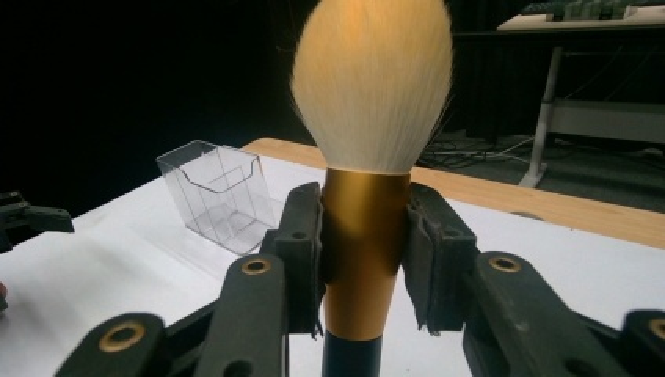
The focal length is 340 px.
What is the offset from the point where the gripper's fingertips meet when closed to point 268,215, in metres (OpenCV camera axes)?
(-0.084, 0.027, 0.297)

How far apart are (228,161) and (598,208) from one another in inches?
17.70

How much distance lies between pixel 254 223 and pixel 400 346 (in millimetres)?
210

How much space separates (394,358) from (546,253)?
0.190m

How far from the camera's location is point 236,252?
391 millimetres

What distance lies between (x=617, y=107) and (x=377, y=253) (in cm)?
177.4

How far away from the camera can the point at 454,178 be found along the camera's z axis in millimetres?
513

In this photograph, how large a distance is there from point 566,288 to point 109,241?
520 millimetres

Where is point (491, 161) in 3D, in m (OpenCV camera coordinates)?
(0.880, -0.150, 1.871)

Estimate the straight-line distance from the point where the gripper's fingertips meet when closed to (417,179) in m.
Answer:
0.428

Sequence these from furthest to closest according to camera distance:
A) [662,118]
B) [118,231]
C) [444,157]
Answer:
[444,157], [662,118], [118,231]

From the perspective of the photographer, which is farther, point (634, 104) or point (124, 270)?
point (634, 104)

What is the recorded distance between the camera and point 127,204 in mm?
520

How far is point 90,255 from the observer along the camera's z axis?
1.385 feet

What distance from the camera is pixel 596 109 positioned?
142.5 centimetres

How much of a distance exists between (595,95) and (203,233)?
171.0 cm

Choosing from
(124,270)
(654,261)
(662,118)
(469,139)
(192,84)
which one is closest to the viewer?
(654,261)

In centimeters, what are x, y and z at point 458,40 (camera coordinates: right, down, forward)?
(38.8, -45.3, 103.8)

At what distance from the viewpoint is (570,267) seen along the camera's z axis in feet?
1.032

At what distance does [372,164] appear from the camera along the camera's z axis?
0.081 metres

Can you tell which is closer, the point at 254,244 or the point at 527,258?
the point at 527,258

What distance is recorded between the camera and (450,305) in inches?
2.84

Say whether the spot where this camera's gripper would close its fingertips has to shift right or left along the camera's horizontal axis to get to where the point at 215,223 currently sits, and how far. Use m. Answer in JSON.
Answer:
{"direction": "left", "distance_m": 0.140}

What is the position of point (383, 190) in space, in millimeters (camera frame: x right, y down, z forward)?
(12, 1, 82)

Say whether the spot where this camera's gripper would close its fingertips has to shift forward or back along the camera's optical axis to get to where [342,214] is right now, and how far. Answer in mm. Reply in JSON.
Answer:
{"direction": "back", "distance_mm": 28}

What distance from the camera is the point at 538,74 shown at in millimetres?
1780

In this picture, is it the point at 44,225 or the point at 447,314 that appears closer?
the point at 447,314
